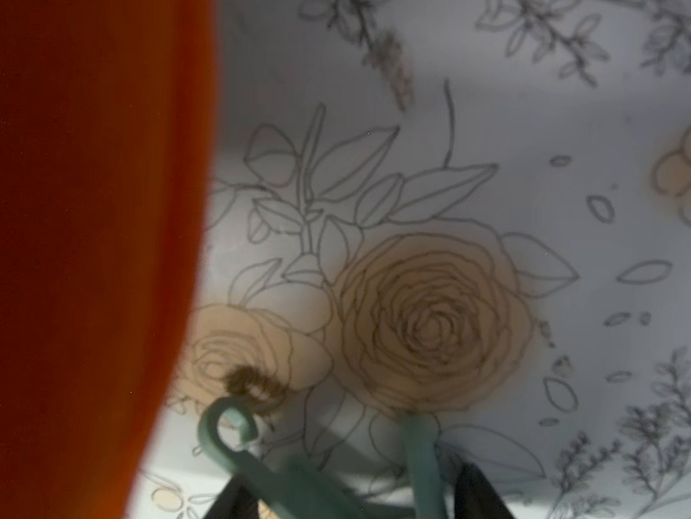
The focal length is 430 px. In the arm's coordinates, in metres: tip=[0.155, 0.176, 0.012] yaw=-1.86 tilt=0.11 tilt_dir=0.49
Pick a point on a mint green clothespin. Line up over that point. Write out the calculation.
Mint green clothespin: pixel (330, 510)
Spot straight below the gripper: (355, 476)
Offset right in the image ≈ -0.005 m
Offset up in the image ≈ -0.008 m
Image right, in the arm's axes = (cos(yaw), sin(yaw)) = (cos(-1.86), sin(-1.86)) = (-0.285, -0.958)
Image up, in the arm's axes = (-sin(yaw), cos(yaw)) = (0.958, -0.285)
Move = offset right * image right + offset up * image up = -0.005 * (-0.285, -0.958) + (-0.008) * (0.958, -0.285) = (-0.006, 0.007) m
Target = tip + move = (0.155, 0.176) + (-0.006, 0.007) = (0.149, 0.183) m
Length of the move = sqrt((-0.006)^2 + 0.007^2) = 0.009 m
Already lined up (within 0.02 m)? 0.009 < 0.02, so yes
